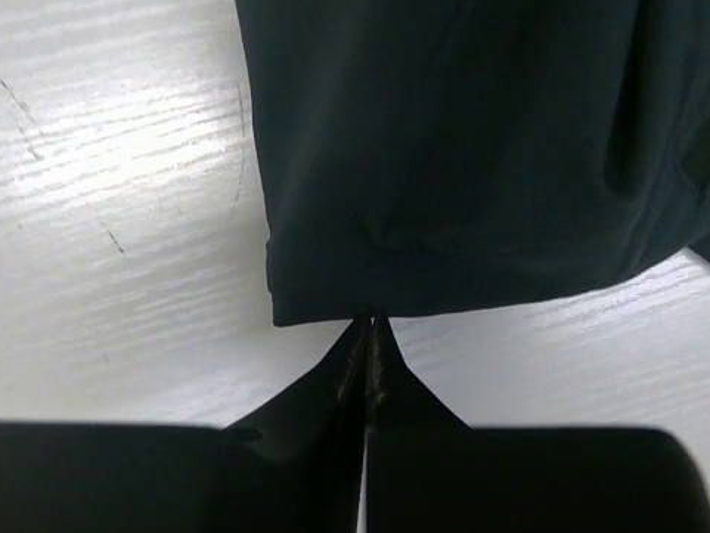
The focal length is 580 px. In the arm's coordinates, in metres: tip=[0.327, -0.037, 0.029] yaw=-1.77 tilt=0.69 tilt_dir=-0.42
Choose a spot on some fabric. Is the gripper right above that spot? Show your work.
Fabric: at (518, 99)
Going straight down, the gripper lands at: (362, 310)
Error right in the image ~ 0.043 m
Error up in the image ~ 0.058 m
Image right, in the arm's axes = (cos(yaw), sin(yaw)) = (cos(-1.77), sin(-1.77)) = (-0.198, -0.980)
Image up, in the arm's axes = (-sin(yaw), cos(yaw)) = (0.980, -0.198)
Move = error right * image right + error up * image up = 0.043 * (-0.198, -0.980) + 0.058 * (0.980, -0.198) = (0.048, -0.054) m
New position = tip + move = (0.327, -0.037) + (0.048, -0.054) = (0.375, -0.091) m
Distance to move = sqrt(0.048**2 + (-0.054)**2) = 0.072 m
Lined up (within 0.02 m)? 0.072 >= 0.02, so no
